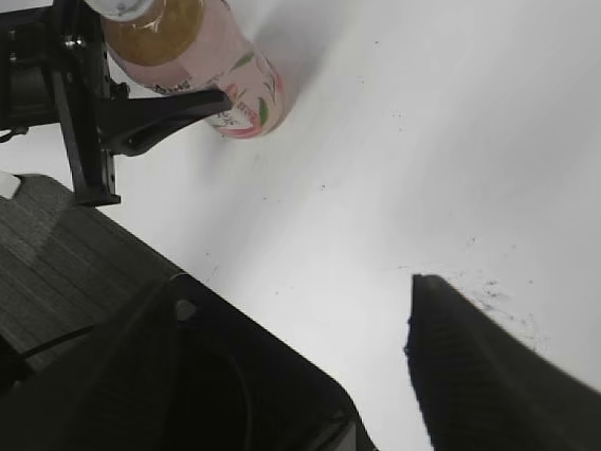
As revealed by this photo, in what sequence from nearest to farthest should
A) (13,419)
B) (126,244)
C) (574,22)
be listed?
(13,419) → (574,22) → (126,244)

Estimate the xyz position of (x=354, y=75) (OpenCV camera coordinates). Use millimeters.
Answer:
(43, -117, 403)

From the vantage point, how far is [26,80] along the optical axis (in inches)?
10.84

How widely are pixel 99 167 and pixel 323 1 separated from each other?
233 mm

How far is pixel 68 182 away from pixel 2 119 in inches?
8.03

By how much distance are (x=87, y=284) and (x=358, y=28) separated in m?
1.130

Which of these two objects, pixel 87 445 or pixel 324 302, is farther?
pixel 324 302

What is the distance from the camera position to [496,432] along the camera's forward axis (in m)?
0.076

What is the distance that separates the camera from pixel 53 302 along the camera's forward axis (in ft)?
4.438

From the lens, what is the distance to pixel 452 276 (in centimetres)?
38.0

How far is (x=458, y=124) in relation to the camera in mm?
380

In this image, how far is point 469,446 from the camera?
0.087 metres

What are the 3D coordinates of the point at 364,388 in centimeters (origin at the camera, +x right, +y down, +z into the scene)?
(4.8, 12.3, 39.8)

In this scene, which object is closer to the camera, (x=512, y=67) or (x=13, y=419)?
(x=13, y=419)

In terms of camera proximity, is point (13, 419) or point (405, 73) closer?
point (13, 419)

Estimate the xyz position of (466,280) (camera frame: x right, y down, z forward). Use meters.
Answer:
(0.119, 0.039, 0.377)

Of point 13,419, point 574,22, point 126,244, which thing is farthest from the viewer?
point 126,244

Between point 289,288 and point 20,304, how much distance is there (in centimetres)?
121.9

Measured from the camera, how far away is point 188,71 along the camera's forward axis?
267 millimetres

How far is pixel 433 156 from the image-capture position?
15.16 inches

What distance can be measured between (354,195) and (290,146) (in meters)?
0.067

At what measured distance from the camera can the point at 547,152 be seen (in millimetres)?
363

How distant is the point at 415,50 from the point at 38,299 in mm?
1283
